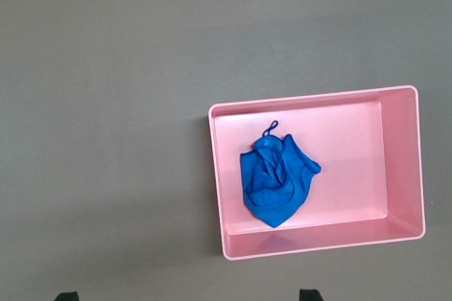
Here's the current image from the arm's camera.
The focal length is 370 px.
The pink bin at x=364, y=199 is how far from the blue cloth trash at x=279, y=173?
17.1 centimetres
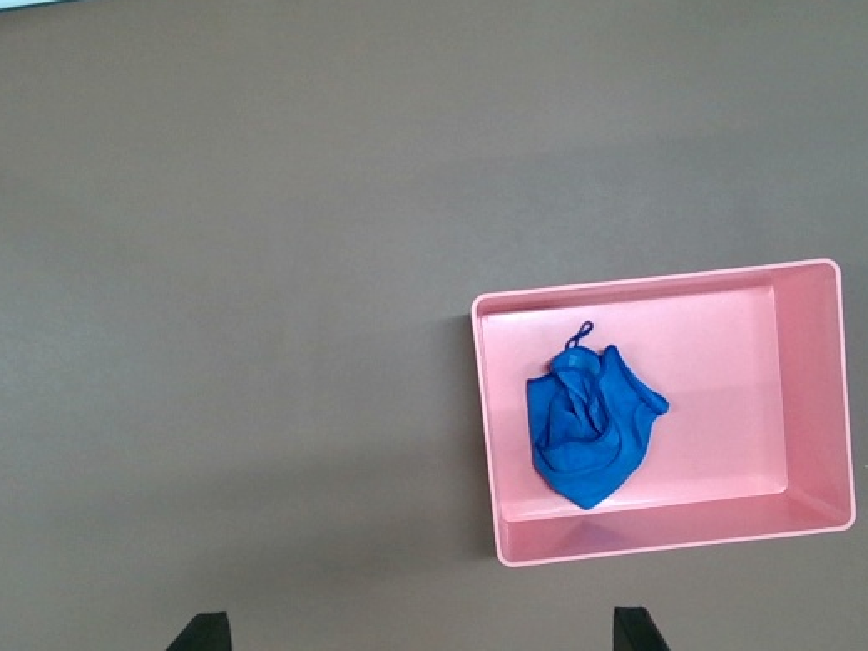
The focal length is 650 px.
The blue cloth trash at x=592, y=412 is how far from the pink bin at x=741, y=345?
17.1 centimetres
